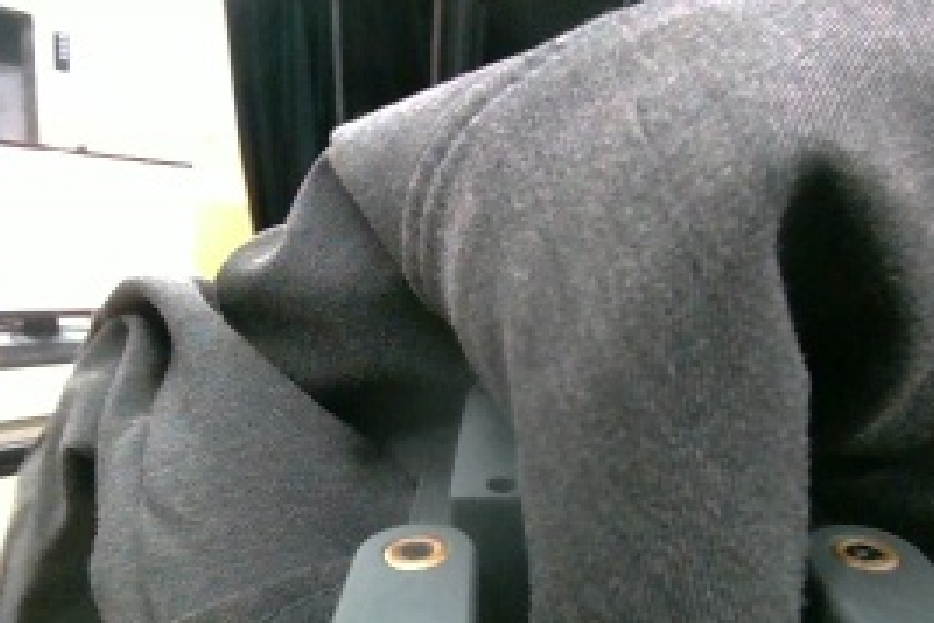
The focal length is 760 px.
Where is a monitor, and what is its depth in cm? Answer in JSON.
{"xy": [15, 225], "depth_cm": 156.9}
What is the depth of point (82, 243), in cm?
169.0
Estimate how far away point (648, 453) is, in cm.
6.8
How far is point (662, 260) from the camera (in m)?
0.066
